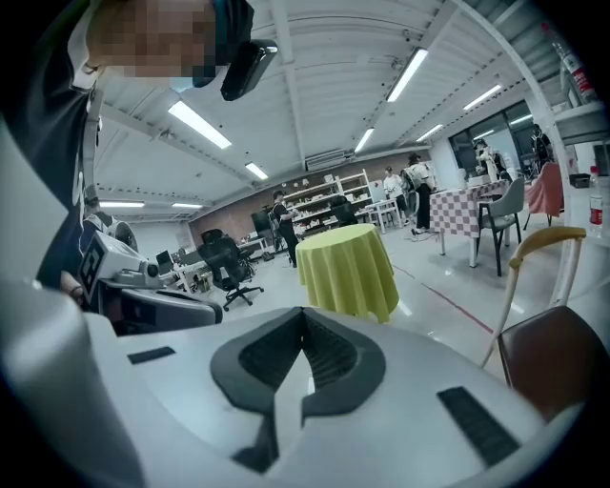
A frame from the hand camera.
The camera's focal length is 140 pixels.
> What's the additional depth of the spot at pixel (315, 214) compared with the spot at pixel (183, 260)? Tell me briefly.
Depth difference is 7.1 feet.
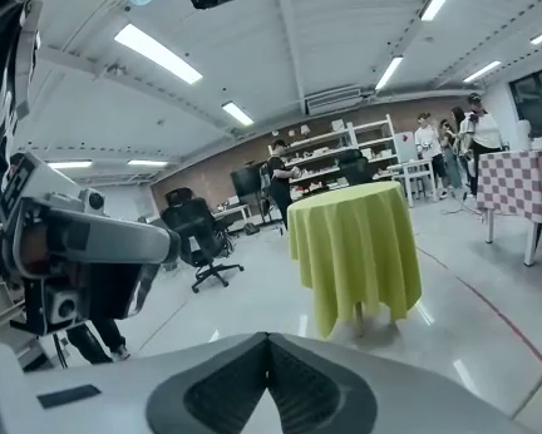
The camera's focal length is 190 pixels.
> What's the additional depth of the spot at pixel (359, 118) compared with the spot at pixel (341, 70)? Tell me briefly.
Depth difference is 3.6 feet.
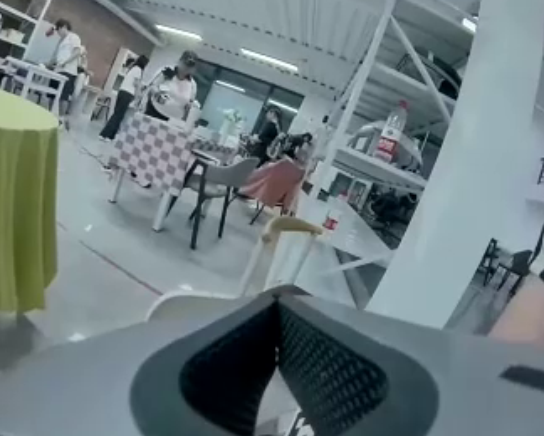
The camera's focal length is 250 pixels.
> What's the additional depth of the spot at pixel (101, 99) compared with the spot at pixel (62, 7)? Tell me briefly.
Depth difference is 5.1 feet.
